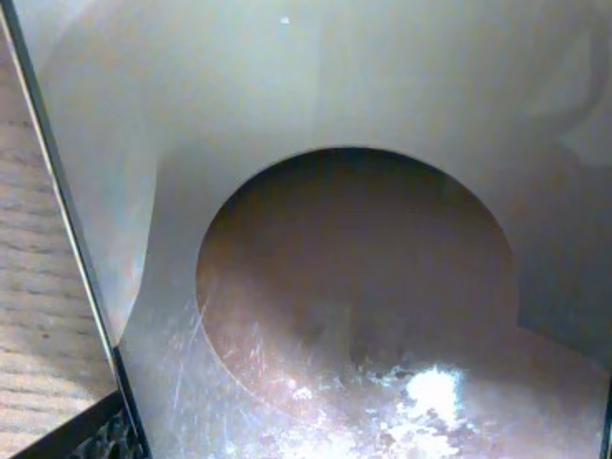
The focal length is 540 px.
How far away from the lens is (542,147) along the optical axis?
6.9cm

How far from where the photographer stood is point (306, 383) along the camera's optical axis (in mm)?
82

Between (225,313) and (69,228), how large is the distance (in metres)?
0.028

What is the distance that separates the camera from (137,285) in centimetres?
8.1

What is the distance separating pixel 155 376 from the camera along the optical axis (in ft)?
0.282

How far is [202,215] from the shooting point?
0.248ft

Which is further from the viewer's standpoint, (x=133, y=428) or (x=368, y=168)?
(x=133, y=428)

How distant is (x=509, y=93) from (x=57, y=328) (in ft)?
0.260

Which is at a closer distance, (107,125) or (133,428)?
(107,125)

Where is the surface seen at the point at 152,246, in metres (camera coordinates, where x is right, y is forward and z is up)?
(-0.021, 0.078, -0.002)

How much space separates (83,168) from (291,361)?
0.130ft

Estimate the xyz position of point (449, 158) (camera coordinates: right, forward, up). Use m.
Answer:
(0.019, 0.070, 0.009)

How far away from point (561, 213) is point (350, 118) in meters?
0.033

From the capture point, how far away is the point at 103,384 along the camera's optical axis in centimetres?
9.8

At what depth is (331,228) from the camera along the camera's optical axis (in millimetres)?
75

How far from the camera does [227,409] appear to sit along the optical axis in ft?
0.280

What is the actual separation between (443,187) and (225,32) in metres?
0.034

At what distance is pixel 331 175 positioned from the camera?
0.237 ft

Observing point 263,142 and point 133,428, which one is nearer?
point 263,142

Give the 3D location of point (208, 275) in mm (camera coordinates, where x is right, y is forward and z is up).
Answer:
(-13, 78, -6)
